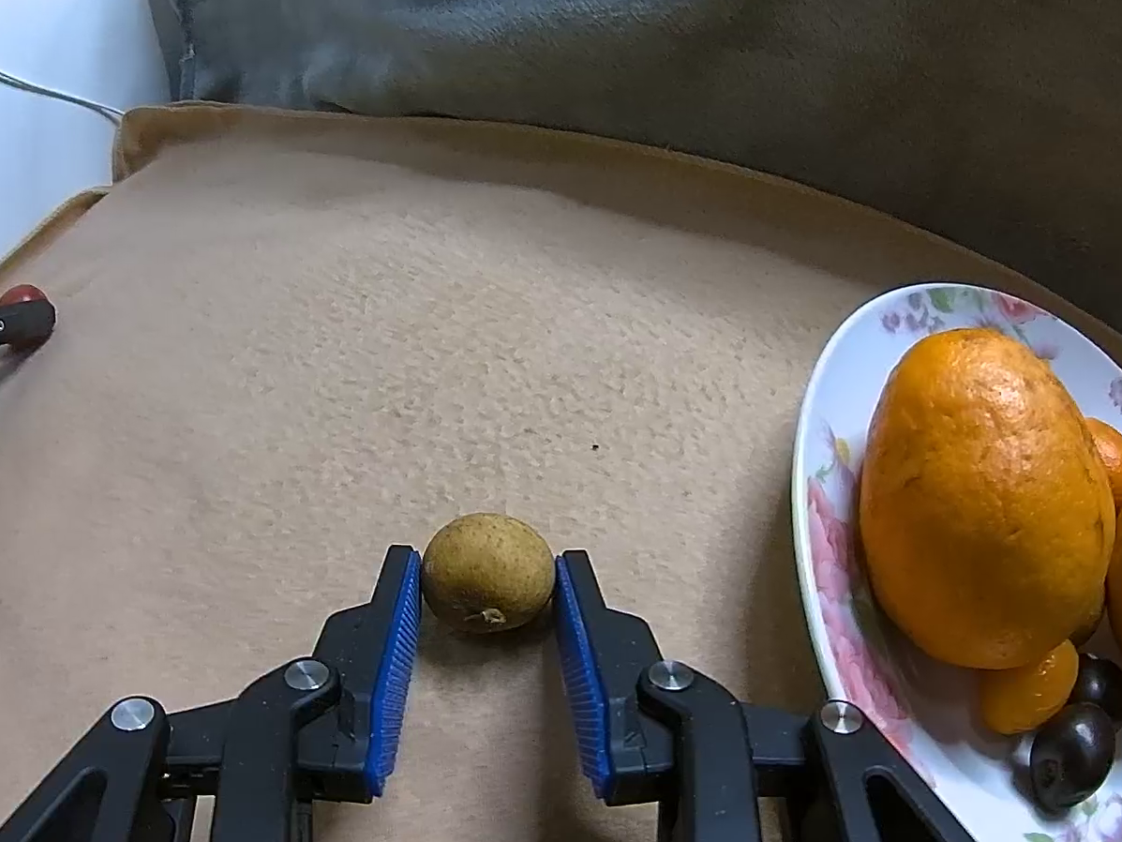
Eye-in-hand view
Q1. To slide the tomato @ (19, 293) horizontally in the image until it touches the small brown-green round fruit @ (488, 570), which way does the tomato @ (19, 293) move, right or left?
A1. Right.

Q2. Does hugging the left side of the frame give less or more clearance from the flowered white plate @ (833, 539) than hugging the right side?
A2. More.

Q3. In this frame rotated by 180 degrees, is the small brown-green round fruit @ (488, 570) to the left or right of the tomato @ (19, 293)?
A3. Left.

Q4. Suppose the small brown-green round fruit @ (488, 570) were placed in the tomato @ (19, 293)'s spot. Would it appear larger in the camera image than it does now?
A4. No.

Q5. Reading the photo row by row from the top, which of the tomato @ (19, 293) or the small brown-green round fruit @ (488, 570) would you reach first?
A5. The tomato.

